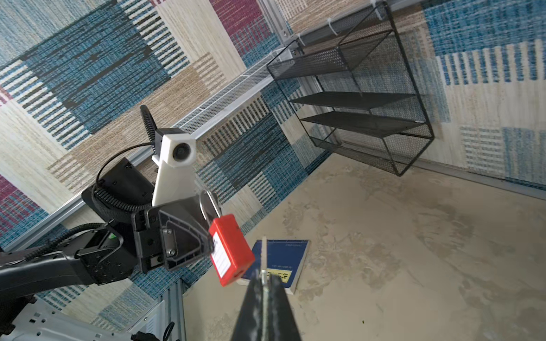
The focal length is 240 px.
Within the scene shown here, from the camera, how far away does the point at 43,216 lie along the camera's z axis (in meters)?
0.615

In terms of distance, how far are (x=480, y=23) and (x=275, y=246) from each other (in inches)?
23.60

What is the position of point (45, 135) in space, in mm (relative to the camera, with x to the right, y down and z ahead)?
(-574, -82, 576)

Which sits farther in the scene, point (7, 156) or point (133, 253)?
point (7, 156)

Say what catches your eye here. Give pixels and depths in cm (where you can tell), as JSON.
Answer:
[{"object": "padlock", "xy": [230, 250], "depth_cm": 20.3}, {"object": "key", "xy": [264, 255]}]

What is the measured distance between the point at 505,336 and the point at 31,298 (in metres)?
0.729

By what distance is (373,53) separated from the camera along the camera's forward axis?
1.826ft

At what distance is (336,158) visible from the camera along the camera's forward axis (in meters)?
0.843

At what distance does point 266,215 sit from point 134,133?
0.469m

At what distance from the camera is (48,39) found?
0.533 metres

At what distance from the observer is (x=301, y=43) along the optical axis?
671 mm

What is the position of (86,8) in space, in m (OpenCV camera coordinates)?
(-0.458, -0.372, 0.548)

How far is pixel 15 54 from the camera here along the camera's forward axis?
51.7 centimetres

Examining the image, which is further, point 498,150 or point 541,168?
point 498,150

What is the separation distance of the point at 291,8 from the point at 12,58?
2.294ft

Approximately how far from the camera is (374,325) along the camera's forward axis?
0.422 meters

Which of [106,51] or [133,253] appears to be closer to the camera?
[133,253]

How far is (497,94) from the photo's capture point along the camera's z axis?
416mm
